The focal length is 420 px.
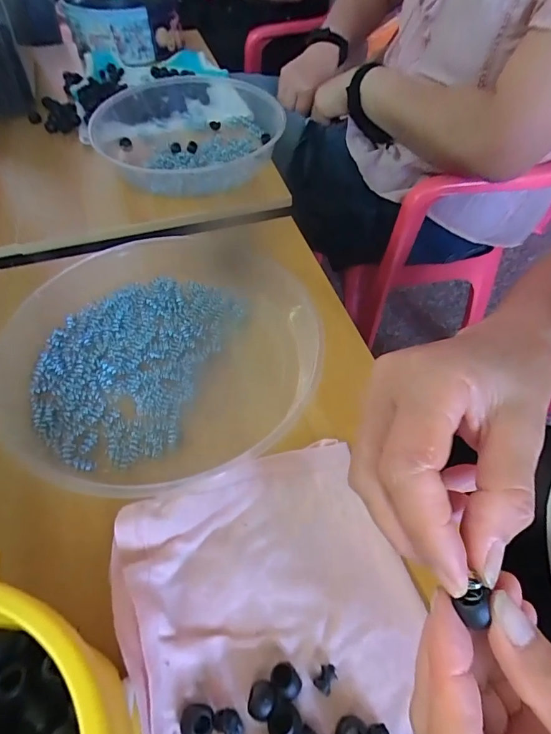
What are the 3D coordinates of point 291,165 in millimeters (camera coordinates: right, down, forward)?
(21, -270, 559)

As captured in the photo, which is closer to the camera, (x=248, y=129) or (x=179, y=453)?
(x=179, y=453)

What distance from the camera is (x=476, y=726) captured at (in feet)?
0.429

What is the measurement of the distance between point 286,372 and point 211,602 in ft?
0.534

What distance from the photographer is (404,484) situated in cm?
14.5

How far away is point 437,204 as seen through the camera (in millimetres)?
619

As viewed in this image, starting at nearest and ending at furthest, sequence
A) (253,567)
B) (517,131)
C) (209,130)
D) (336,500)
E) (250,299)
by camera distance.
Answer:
(253,567)
(336,500)
(250,299)
(517,131)
(209,130)

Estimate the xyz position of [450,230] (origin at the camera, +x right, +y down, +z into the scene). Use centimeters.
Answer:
(26.8, -21.0, 64.1)

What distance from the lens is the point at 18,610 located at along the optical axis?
14.0cm

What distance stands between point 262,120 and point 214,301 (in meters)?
0.346

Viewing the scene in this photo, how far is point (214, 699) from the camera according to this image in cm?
20.7

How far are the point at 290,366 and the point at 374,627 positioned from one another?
178 millimetres

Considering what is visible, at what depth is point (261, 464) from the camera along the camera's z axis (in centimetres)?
26.2

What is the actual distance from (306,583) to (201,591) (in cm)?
5.9

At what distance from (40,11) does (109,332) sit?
2.634 ft

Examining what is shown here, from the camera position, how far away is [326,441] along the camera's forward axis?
0.288m

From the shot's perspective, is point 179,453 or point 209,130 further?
point 209,130

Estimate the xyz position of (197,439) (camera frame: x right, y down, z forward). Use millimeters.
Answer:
(-56, 52, 297)

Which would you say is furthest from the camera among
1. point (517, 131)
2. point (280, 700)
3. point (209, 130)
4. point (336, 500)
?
point (209, 130)

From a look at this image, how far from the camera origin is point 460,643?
0.142 m

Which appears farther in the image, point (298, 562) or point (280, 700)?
point (298, 562)

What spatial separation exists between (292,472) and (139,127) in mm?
507

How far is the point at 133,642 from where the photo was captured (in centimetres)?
20.2
